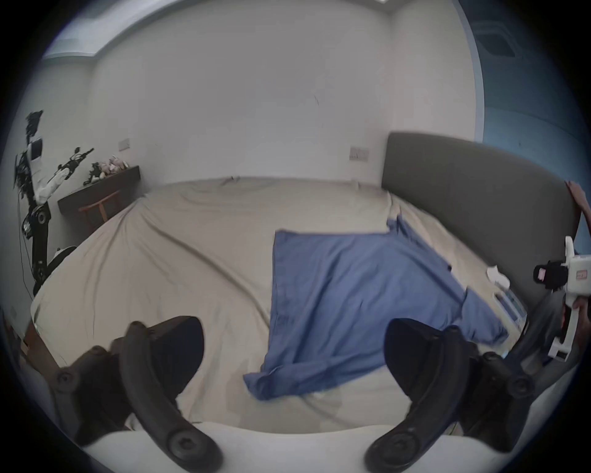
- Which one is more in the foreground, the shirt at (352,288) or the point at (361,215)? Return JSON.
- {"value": "shirt at (352,288)"}
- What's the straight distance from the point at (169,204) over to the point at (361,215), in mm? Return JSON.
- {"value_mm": 1033}
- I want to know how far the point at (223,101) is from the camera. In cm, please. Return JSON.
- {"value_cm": 99.4}
